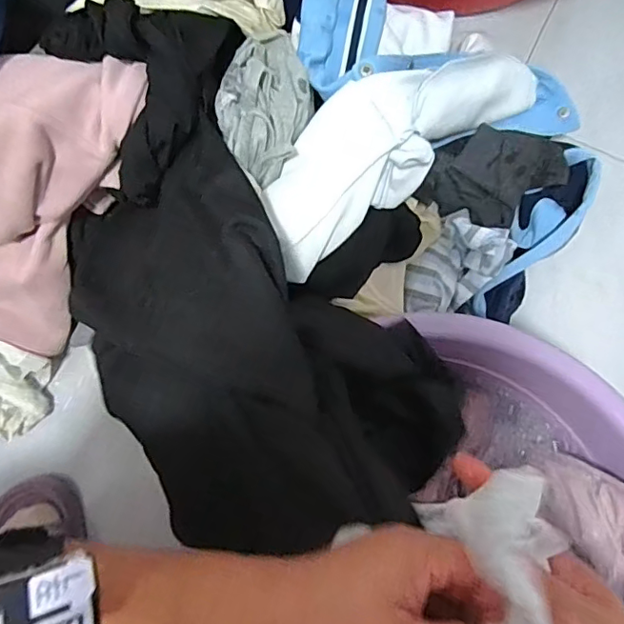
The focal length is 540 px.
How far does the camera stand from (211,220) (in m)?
0.430

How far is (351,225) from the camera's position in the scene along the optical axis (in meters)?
0.502

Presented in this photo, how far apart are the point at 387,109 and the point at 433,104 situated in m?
0.047

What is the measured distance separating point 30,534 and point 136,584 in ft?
0.200

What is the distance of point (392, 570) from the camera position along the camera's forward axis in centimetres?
26.1

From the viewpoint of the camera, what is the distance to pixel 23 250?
0.532m

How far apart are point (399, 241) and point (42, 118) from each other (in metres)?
0.343

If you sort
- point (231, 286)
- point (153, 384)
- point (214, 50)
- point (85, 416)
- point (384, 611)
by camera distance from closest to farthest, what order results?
point (384, 611), point (231, 286), point (153, 384), point (214, 50), point (85, 416)

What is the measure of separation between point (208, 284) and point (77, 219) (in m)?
0.216

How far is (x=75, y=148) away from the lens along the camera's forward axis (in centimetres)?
46.1

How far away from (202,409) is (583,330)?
47.6 cm

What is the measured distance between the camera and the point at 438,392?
42.8 cm

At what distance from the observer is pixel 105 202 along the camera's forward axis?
0.551 m

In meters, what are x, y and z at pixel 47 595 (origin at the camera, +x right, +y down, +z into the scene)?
(-0.099, 0.104, 0.211)

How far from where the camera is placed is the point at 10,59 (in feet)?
1.435

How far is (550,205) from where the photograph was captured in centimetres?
58.7

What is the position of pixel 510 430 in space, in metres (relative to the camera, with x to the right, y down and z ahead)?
(0.191, 0.110, 0.534)

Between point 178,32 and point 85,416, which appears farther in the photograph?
point 85,416

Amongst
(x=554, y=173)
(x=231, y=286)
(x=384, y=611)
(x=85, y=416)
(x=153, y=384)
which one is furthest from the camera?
(x=85, y=416)

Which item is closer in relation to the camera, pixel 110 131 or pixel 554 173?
pixel 110 131

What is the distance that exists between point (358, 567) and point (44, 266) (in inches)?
16.65

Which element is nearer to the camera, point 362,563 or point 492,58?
point 362,563

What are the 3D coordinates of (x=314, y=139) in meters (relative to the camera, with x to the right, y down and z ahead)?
(0.002, -0.170, 0.506)
